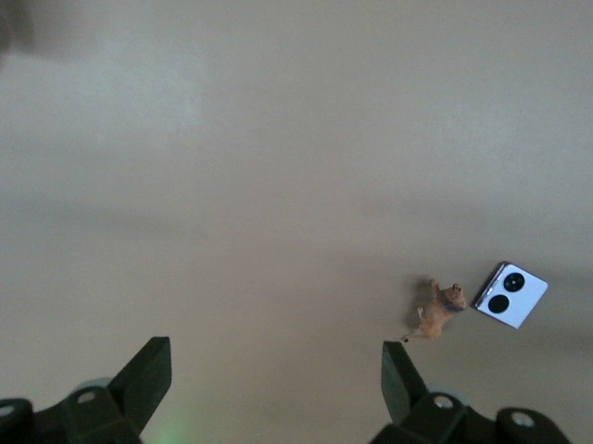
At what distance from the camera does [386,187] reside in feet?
1.704

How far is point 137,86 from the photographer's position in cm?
49.2

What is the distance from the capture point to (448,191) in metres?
0.519

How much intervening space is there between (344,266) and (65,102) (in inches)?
18.24

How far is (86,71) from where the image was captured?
489 millimetres

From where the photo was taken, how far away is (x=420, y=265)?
1.789 feet

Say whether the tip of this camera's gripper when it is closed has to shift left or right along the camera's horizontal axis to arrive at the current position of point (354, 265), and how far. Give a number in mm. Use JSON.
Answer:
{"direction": "right", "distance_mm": 94}

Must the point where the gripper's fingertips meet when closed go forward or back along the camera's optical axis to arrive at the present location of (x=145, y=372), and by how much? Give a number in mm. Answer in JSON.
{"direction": "back", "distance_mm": 39}

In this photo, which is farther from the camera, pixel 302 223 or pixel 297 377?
pixel 297 377

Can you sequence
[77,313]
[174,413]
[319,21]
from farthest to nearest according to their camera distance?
[174,413]
[77,313]
[319,21]

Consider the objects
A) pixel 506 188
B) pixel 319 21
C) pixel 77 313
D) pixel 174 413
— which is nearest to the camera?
pixel 319 21

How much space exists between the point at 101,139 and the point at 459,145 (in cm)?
50.8

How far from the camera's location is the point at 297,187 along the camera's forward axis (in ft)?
1.710

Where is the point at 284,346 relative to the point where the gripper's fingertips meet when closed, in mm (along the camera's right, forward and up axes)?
(-13, 415, -133)

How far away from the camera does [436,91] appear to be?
1.603 ft

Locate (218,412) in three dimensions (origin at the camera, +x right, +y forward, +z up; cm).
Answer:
(-13.9, 61.0, -31.9)

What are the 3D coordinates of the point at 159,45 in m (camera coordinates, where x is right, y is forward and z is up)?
(-0.188, 0.480, 0.243)

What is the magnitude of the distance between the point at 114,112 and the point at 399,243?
452mm

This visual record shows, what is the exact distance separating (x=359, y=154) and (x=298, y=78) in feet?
0.442

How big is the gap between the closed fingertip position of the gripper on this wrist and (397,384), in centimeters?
5.9

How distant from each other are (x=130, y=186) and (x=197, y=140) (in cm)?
12.3

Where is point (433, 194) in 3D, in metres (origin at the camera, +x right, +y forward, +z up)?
(0.194, 0.521, 0.045)

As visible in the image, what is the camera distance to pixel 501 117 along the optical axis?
1.627ft

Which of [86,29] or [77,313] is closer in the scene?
[86,29]

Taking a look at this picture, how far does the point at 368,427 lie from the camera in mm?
613

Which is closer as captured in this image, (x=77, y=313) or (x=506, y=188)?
(x=506, y=188)

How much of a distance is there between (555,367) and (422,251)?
0.308 meters
